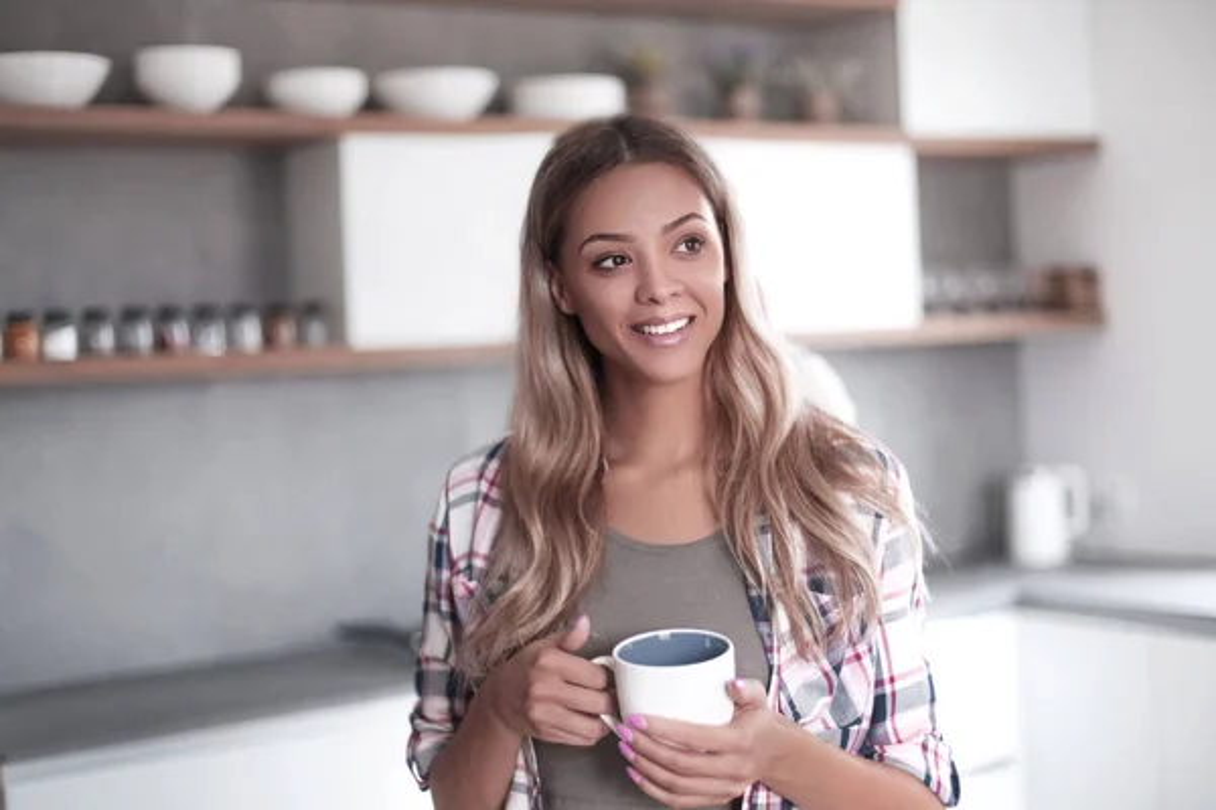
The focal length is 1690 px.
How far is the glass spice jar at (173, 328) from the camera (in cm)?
287.1
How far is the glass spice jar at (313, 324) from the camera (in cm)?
299.8
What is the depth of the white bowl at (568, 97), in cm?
321.3
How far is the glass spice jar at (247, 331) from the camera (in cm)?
292.8
